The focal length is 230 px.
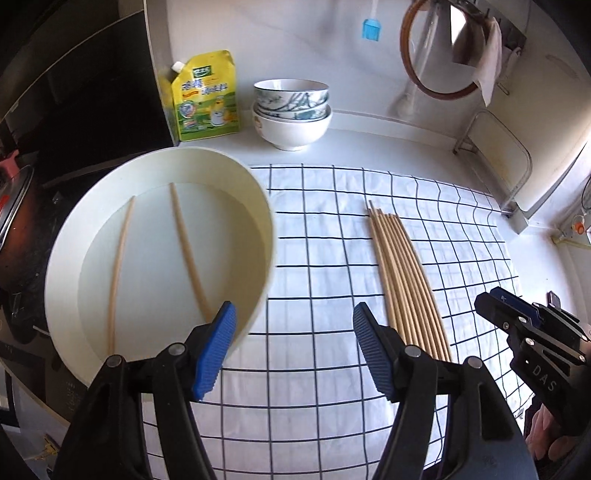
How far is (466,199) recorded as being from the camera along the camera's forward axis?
0.325 m

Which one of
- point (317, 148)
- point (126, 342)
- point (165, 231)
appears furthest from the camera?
point (317, 148)

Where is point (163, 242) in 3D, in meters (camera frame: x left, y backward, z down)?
(0.156, -0.238, 0.002)

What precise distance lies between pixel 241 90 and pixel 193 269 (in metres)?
0.346

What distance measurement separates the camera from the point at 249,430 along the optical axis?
0.521ft

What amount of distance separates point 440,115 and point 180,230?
577 millimetres

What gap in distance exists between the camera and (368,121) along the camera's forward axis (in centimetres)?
42.9

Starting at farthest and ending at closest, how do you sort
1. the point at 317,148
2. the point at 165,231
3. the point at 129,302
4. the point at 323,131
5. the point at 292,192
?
the point at 317,148 > the point at 323,131 > the point at 292,192 > the point at 165,231 > the point at 129,302

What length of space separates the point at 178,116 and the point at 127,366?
0.448 metres

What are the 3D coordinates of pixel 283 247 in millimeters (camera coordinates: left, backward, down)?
(14, -275, 9)

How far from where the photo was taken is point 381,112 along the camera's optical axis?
1.370ft

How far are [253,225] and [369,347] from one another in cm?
19.9

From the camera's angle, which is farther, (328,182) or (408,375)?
(328,182)

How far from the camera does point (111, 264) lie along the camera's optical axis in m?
0.215

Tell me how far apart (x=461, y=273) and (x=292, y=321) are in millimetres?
261

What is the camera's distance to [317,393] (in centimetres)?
18.6

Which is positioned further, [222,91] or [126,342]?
[222,91]

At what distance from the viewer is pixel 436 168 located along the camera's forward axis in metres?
0.414

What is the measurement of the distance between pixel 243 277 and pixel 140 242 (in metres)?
0.145

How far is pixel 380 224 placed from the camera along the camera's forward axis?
29.7 cm

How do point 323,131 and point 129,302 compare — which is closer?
point 129,302

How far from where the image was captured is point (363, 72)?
34.0 cm

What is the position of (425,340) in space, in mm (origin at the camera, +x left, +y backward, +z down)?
(-152, -215, 116)
